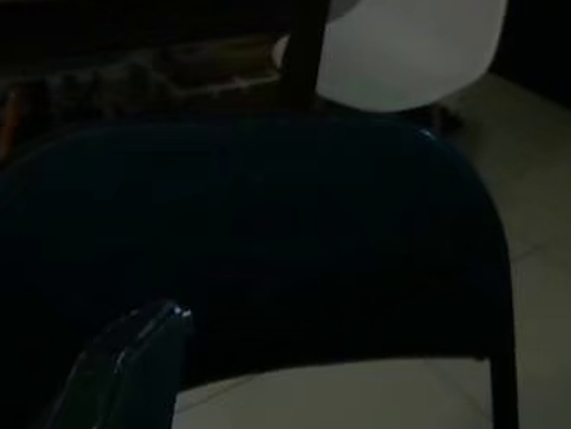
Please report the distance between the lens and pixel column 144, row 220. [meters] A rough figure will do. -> About 0.43m
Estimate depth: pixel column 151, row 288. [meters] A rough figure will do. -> About 0.44m
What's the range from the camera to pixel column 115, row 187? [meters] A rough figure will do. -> About 0.42m
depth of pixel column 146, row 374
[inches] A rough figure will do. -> About 4in
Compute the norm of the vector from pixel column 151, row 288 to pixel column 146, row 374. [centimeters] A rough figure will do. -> About 35cm
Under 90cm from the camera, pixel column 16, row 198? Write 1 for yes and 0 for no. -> 1
